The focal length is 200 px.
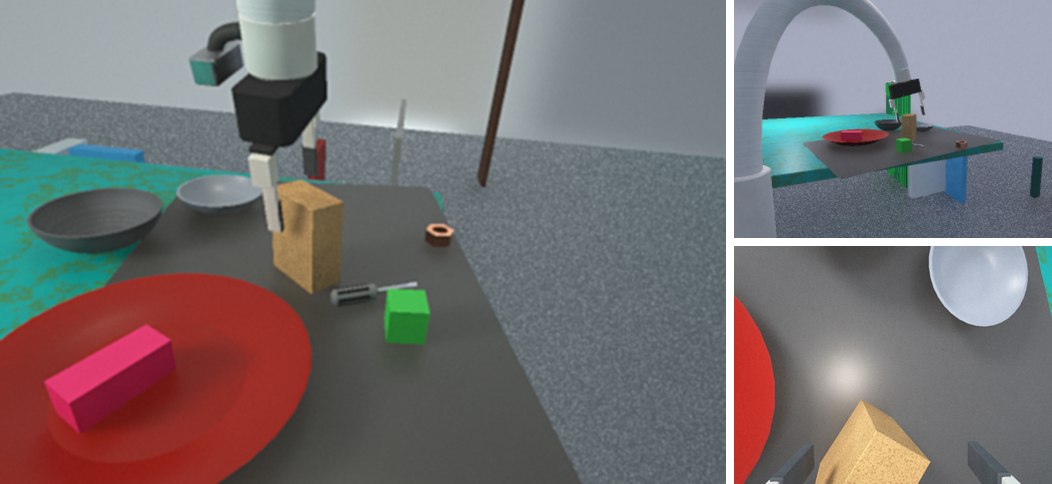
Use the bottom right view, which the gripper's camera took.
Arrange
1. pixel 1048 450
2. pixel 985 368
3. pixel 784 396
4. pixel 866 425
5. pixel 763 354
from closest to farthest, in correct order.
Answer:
1. pixel 866 425
2. pixel 763 354
3. pixel 784 396
4. pixel 985 368
5. pixel 1048 450

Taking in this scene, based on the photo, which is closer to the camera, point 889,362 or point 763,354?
point 763,354

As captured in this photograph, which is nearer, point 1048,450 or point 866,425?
point 866,425

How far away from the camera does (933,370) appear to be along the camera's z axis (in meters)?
0.219

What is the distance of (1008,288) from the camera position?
22.4 cm

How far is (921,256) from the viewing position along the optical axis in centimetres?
21.4

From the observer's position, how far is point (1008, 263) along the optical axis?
8.76 inches

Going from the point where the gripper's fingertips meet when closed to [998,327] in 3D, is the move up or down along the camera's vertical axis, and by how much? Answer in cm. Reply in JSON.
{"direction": "up", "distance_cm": 10.2}

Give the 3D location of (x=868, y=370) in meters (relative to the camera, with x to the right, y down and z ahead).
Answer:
(-0.025, 0.005, 0.201)

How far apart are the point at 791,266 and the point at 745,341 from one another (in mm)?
80

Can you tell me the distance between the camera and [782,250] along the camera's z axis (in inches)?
7.12

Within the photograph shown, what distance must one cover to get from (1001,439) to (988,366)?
0.300 feet

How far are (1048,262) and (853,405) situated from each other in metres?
0.305

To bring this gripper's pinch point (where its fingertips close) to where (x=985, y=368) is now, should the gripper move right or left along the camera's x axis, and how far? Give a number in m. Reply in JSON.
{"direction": "right", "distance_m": 0.113}

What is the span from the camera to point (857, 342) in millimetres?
198

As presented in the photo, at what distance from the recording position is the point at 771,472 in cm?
18.1

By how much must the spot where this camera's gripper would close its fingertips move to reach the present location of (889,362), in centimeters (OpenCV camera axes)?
(-0.3, -6.0, 8.1)

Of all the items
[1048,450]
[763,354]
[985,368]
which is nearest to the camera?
[763,354]

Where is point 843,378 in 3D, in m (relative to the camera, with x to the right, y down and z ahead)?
(-0.049, 0.013, 0.195)

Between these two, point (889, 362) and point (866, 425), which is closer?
point (866, 425)

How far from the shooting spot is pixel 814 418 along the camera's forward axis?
7.45 inches

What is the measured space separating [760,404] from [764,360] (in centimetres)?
3.6

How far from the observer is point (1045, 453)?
259 millimetres

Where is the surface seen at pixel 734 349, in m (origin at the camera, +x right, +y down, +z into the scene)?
(-0.130, -0.013, 0.161)

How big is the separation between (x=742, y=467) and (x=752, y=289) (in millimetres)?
150

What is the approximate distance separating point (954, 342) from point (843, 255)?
0.484ft

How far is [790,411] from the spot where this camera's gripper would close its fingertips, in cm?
11.3
